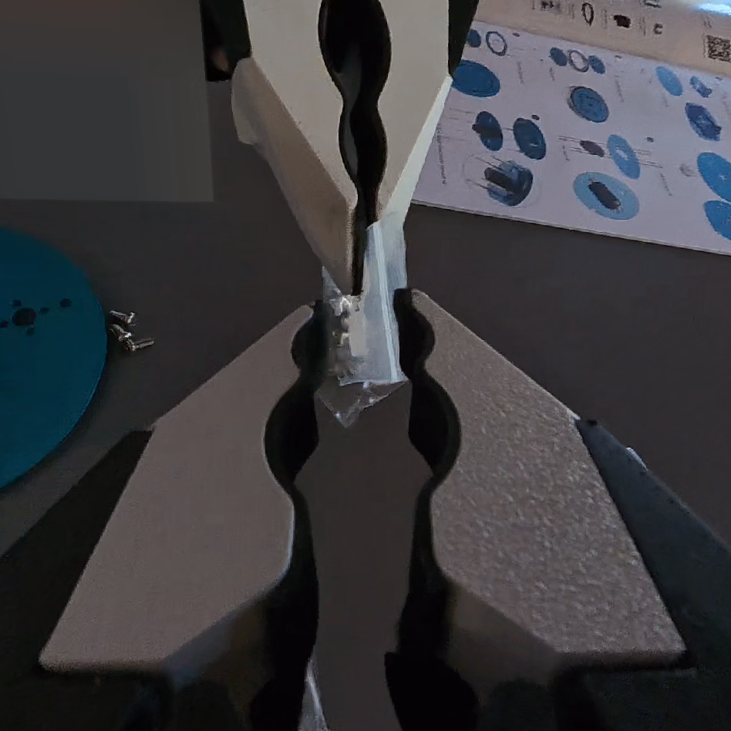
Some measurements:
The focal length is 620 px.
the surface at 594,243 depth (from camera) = 33cm.
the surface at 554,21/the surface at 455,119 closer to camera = The surface at 455,119.
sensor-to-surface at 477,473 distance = 9cm.
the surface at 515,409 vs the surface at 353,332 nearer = The surface at 515,409.
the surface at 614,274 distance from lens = 32cm.
